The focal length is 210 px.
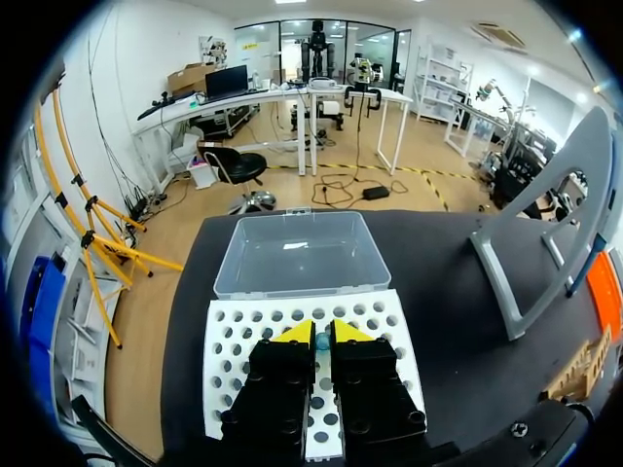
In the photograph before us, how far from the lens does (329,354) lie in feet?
0.36

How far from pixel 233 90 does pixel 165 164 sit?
1.18m

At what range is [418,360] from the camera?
0.16 metres

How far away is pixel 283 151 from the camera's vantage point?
203.3 cm

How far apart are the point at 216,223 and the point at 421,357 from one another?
0.30m

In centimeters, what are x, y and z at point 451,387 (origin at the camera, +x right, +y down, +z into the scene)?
(12.5, 14.0, 13.4)

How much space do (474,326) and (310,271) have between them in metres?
0.20

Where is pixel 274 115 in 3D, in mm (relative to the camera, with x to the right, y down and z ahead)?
(-803, -2203, 2987)

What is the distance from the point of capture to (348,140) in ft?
7.36

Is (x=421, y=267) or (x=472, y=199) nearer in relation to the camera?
(x=421, y=267)

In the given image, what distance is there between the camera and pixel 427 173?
1837mm

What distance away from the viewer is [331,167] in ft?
5.92

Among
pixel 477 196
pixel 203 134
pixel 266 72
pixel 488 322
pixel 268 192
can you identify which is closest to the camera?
pixel 488 322

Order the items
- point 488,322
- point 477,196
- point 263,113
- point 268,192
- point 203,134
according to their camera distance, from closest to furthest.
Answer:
point 488,322
point 268,192
point 477,196
point 203,134
point 263,113

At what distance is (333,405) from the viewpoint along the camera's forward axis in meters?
0.09

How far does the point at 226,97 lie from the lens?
112.2 cm

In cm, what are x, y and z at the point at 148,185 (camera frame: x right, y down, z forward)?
(-185.9, -62.7, 156.7)

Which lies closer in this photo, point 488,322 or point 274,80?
point 488,322

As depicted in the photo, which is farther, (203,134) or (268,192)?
(203,134)

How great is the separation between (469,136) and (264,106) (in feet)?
12.57

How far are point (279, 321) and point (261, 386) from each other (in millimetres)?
53

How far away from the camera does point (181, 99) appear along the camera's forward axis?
1.04m

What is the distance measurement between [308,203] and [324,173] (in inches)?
17.12
